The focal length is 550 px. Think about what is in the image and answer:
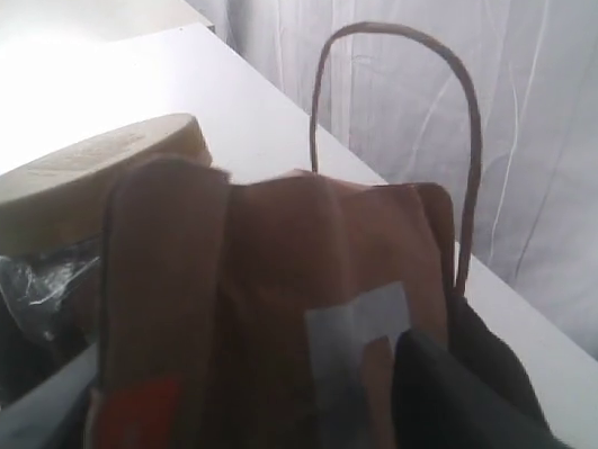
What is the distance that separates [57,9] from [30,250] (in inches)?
49.33

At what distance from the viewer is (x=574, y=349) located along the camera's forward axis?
1.701ft

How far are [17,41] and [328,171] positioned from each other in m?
0.769

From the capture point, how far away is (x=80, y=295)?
0.610 ft

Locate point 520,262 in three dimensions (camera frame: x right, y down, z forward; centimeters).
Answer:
(25.9, 4.5, 66.6)

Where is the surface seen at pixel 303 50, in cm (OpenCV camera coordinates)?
(0.8, -30.7, 97.7)

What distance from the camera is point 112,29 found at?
1.143m

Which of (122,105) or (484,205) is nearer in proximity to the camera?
(484,205)

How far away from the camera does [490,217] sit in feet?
2.265

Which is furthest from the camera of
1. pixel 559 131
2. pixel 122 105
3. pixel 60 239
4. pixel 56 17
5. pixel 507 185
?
pixel 56 17

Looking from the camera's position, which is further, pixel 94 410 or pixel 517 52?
pixel 517 52

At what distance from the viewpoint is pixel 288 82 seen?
1.076m

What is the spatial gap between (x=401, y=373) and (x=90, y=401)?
0.200 feet

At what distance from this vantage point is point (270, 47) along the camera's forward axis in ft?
3.601

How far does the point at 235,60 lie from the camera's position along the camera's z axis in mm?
1018

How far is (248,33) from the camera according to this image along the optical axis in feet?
3.839

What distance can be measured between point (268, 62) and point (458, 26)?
558 mm

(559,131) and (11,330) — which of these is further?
(559,131)

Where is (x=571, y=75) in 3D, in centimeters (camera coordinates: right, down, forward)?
(25.1, -13.7, 52.7)

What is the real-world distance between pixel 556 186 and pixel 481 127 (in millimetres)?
113

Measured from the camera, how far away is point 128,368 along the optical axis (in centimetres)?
8.8

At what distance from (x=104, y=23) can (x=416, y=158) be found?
0.773 m

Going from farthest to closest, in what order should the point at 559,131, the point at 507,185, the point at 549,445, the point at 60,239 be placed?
the point at 507,185 → the point at 559,131 → the point at 60,239 → the point at 549,445
